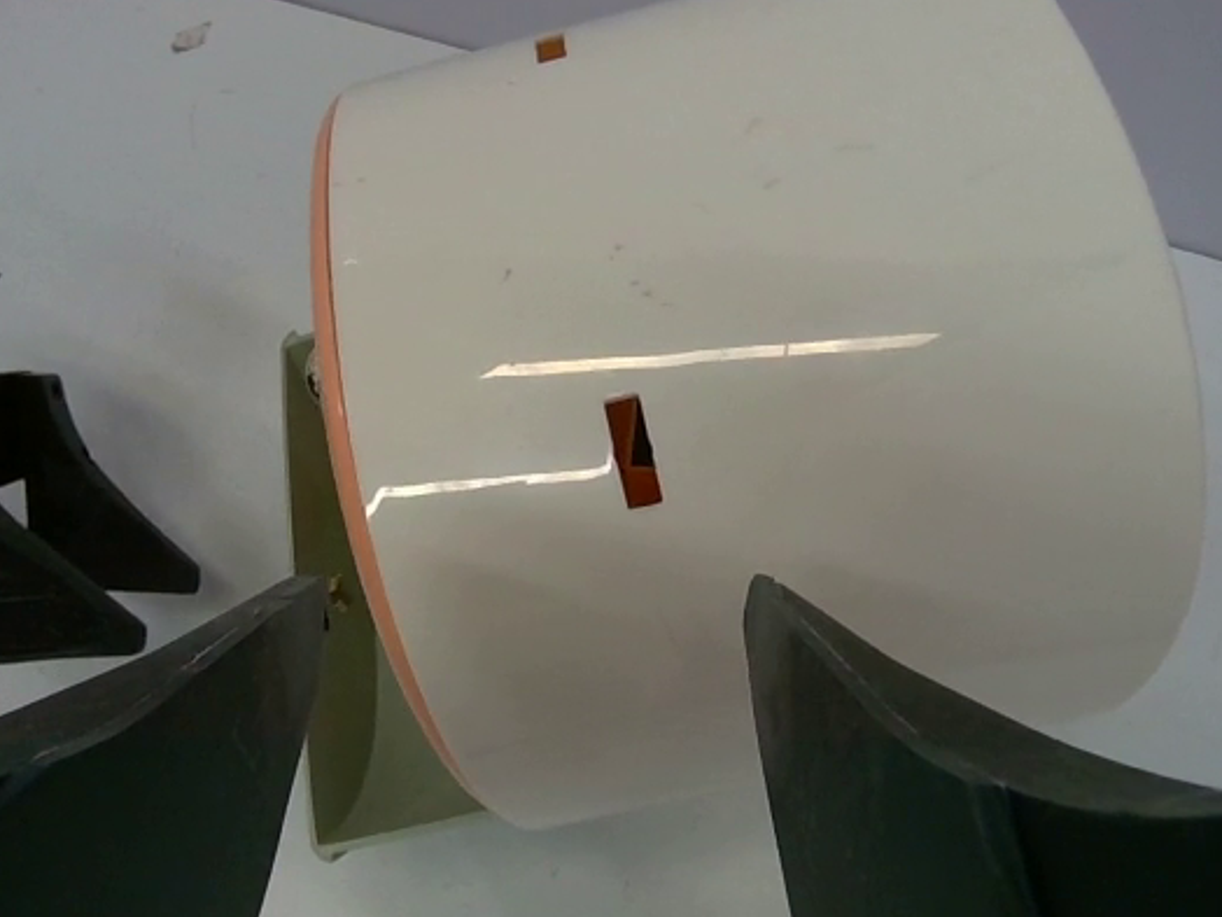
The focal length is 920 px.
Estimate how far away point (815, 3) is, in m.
0.20
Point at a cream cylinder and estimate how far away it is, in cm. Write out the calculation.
Pixel: (761, 395)
Opposite edges: (342, 497), (1176, 278)
Size in the image = √((1176 − 342)² + (497 − 278)²) = 862 px
Real size ≈ 17.3 cm
Distance from the camera = focal length × real size ÷ size in the image = 920 × 17.3 ÷ 862 = 18.5 cm
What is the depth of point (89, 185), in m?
0.61
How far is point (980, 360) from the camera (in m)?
0.18
